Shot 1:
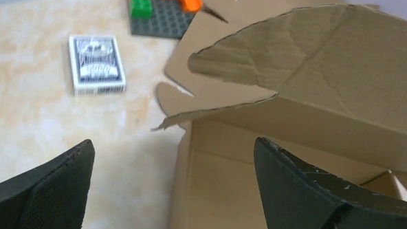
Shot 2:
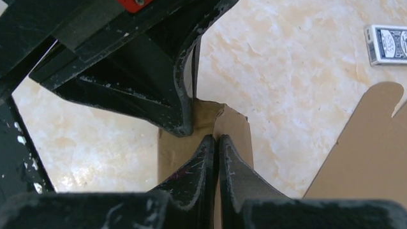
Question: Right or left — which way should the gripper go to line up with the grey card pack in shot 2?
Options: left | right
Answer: right

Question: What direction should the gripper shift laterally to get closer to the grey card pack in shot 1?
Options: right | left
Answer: left

